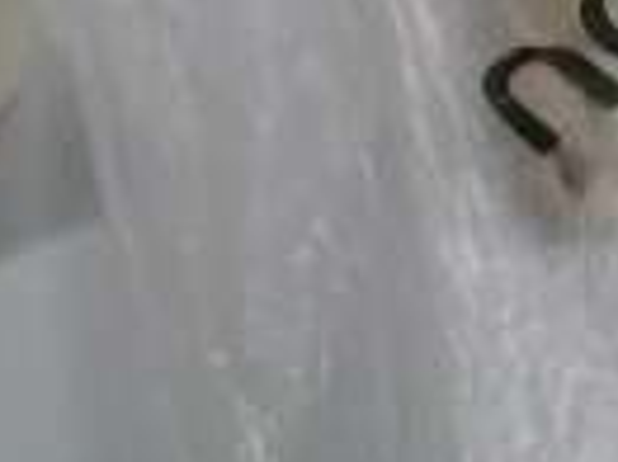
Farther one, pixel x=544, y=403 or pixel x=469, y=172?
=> Pixel x=469, y=172
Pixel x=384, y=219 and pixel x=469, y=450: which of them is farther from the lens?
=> Pixel x=384, y=219
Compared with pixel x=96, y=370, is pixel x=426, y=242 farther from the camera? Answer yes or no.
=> Yes
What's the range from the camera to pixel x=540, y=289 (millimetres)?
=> About 209mm
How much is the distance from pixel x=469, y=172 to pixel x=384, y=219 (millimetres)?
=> About 25mm
